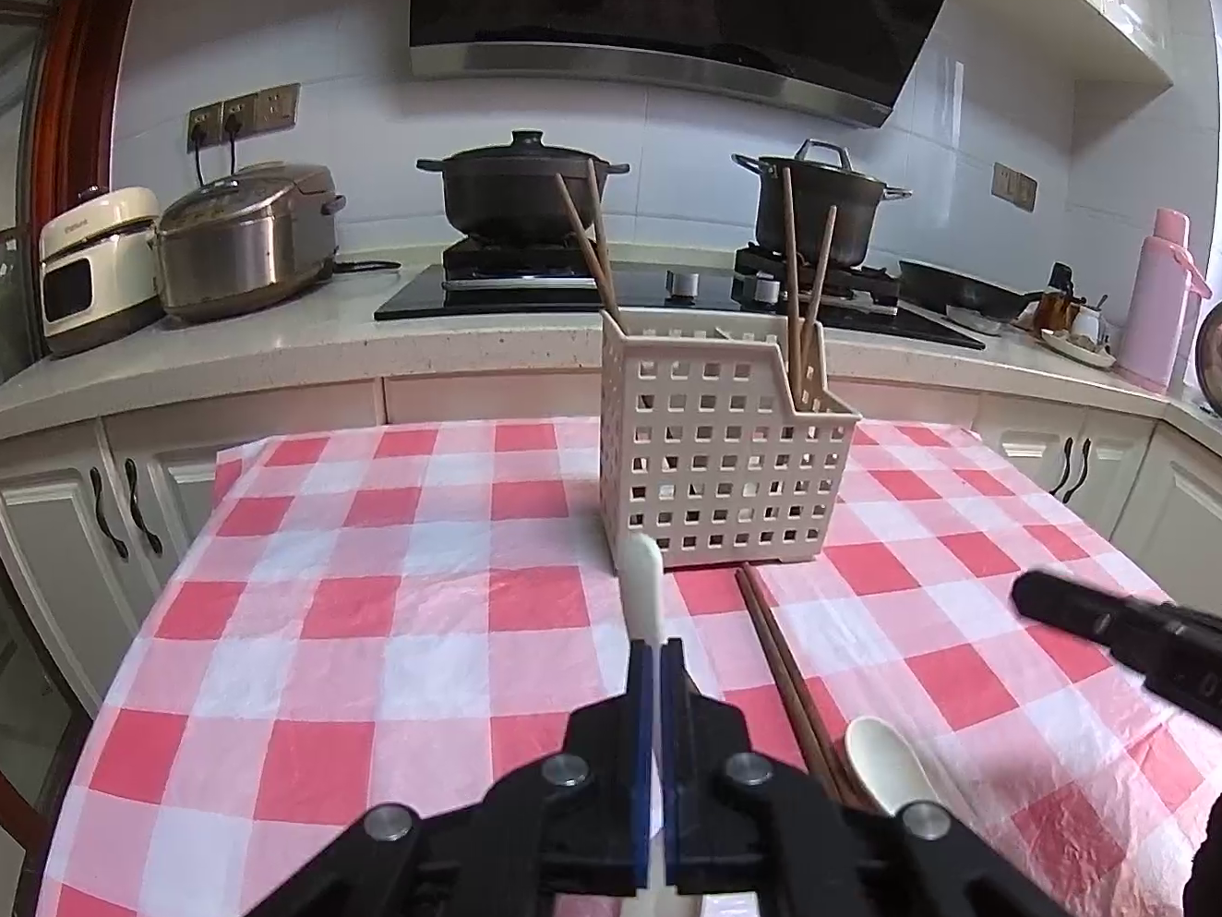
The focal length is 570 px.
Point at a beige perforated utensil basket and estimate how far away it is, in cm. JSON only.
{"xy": [712, 463], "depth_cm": 32.1}
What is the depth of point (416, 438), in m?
0.504
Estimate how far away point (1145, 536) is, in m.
0.963
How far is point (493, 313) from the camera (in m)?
0.552
